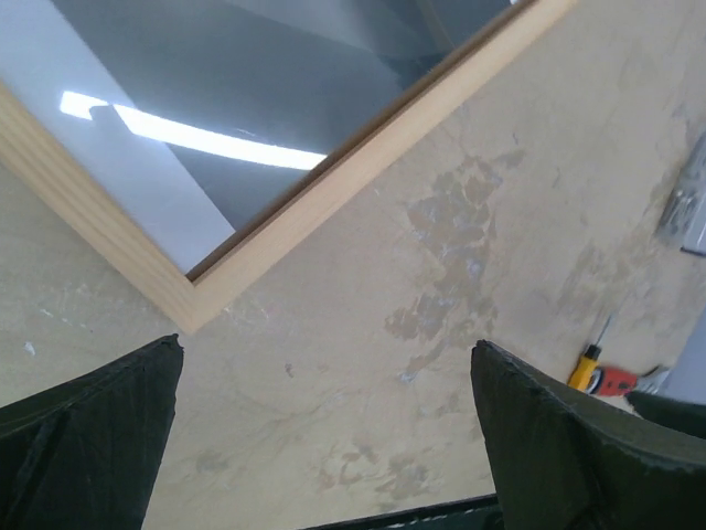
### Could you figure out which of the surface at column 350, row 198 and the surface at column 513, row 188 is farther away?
The surface at column 513, row 188.

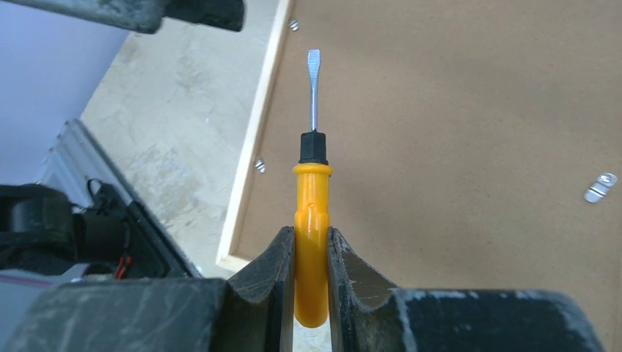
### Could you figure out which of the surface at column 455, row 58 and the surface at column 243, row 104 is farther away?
The surface at column 243, row 104.

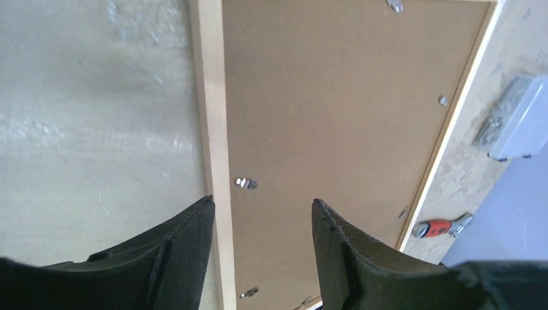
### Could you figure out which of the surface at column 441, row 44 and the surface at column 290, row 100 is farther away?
The surface at column 441, row 44.

